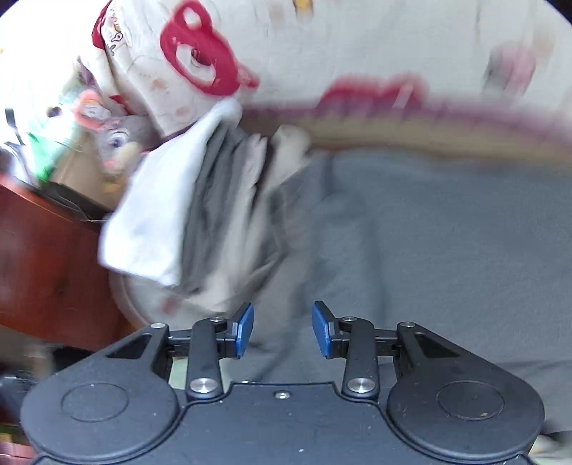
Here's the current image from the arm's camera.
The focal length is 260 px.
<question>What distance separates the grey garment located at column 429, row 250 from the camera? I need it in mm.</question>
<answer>It's roughly 373 millimetres from the lens.</answer>
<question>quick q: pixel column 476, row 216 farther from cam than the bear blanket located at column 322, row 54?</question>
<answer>yes</answer>
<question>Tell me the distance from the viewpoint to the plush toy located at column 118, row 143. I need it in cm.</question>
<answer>I'd estimate 61.8 centimetres.</answer>
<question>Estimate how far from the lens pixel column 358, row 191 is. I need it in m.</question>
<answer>Roughly 0.477 metres from the viewpoint.</answer>
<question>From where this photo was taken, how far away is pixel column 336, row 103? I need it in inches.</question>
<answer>15.0 inches.</answer>
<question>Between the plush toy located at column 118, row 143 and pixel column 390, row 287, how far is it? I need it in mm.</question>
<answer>It's about 762 millimetres.</answer>
